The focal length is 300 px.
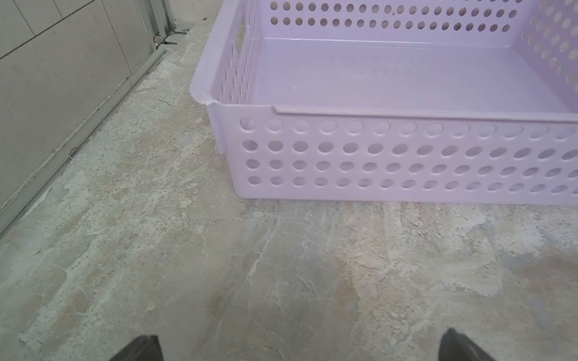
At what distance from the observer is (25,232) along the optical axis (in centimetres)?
20.4

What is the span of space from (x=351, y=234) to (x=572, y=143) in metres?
0.139

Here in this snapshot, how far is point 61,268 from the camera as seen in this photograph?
0.608 ft

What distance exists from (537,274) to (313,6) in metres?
0.313

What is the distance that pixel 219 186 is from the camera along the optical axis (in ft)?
0.715

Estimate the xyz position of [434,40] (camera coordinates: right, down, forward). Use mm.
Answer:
(174, -156, 344)

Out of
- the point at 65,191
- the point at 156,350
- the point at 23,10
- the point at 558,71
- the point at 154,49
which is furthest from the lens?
the point at 154,49

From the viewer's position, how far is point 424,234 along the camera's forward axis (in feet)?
0.621

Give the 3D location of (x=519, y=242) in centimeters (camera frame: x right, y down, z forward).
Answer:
(14.7, 3.7, 18.4)

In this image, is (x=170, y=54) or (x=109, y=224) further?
(x=170, y=54)

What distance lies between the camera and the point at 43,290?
0.176 metres

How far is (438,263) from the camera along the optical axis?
17.8 cm

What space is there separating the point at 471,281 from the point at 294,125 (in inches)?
5.23

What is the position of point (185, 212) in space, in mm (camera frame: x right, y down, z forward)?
(-69, 20, 206)

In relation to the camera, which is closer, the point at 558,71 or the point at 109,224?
the point at 109,224

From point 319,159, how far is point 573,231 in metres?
0.174

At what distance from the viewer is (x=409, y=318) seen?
16.1cm

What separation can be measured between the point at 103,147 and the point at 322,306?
214 millimetres

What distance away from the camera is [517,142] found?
6.62 inches

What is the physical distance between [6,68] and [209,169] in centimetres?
18.6

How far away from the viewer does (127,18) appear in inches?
14.01

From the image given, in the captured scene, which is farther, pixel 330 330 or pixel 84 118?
pixel 84 118

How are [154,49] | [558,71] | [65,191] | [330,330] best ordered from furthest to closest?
[154,49] → [558,71] → [65,191] → [330,330]
